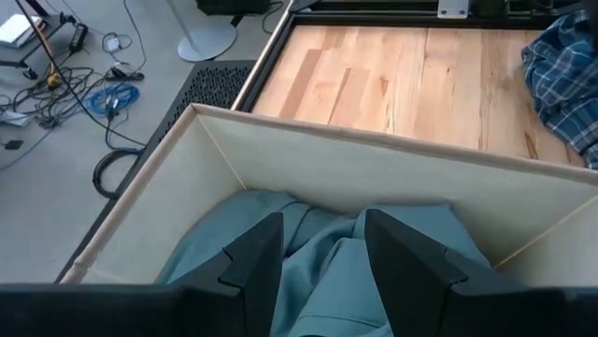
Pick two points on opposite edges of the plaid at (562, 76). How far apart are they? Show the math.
Real size ≈ 16.7 cm
Opposite edges: (554, 23), (574, 148)
Size in pixels = √((574 - 554)² + (148 - 23)²) = 127 px
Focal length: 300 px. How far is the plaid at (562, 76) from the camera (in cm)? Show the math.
Distance = focal length × real size / size in pixels = 300 × 16.7 / 127 = 39.4 cm
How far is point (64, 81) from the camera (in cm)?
206.9
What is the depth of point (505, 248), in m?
0.250
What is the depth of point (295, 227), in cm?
28.8
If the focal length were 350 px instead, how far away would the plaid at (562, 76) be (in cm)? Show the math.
Distance = focal length × real size / size in pixels = 350 × 16.7 / 127 = 46.0 cm
